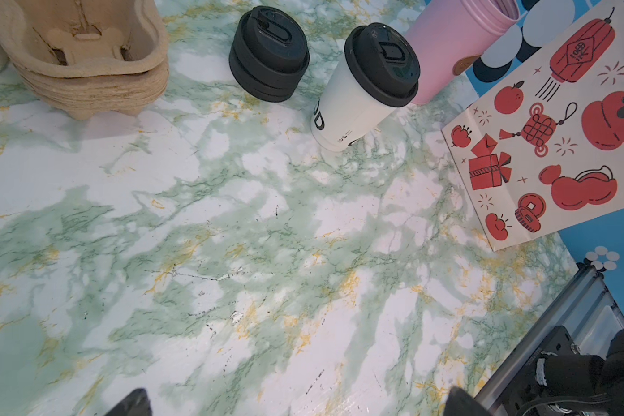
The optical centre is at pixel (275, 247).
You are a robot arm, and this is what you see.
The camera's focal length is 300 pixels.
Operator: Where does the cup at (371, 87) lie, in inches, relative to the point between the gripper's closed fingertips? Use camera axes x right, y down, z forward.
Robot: 2.9, -7.0, 7.7
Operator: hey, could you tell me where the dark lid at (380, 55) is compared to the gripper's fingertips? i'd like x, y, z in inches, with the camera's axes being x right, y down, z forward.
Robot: 3.1, -7.9, 7.3
